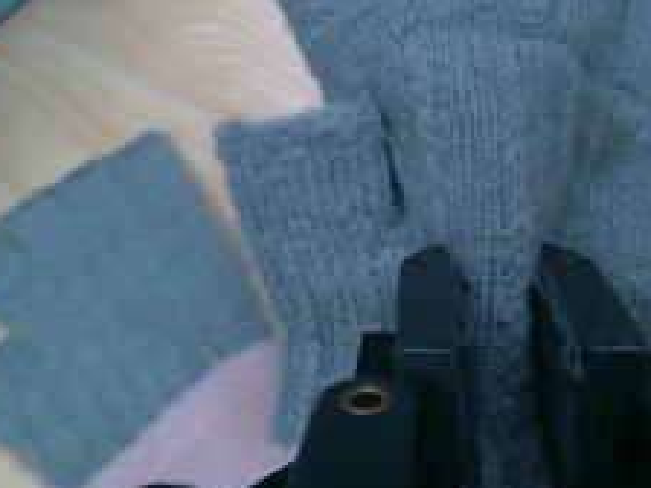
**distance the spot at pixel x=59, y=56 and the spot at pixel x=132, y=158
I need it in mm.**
~65 mm.

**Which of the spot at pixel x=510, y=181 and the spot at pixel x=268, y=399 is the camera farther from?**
The spot at pixel x=268, y=399.

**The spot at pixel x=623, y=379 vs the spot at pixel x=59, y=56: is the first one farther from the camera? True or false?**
False.

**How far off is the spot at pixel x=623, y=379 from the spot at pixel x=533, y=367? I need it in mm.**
~24 mm.

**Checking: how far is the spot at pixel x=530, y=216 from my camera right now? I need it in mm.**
~93 mm.

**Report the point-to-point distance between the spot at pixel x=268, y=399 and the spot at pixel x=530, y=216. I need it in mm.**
~149 mm.

